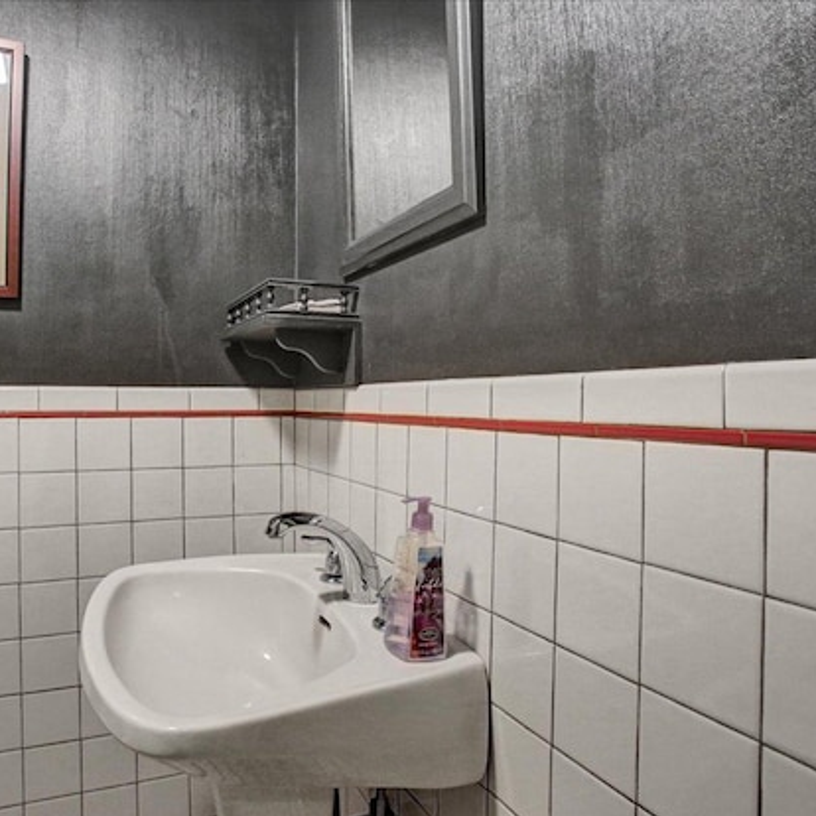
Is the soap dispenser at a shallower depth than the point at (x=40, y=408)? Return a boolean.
True
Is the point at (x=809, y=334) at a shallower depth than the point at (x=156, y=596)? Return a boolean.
True
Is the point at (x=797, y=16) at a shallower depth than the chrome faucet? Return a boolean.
True
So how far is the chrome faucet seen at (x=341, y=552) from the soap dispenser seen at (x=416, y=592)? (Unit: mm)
219
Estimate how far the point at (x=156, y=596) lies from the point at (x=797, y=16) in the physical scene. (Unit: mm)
995
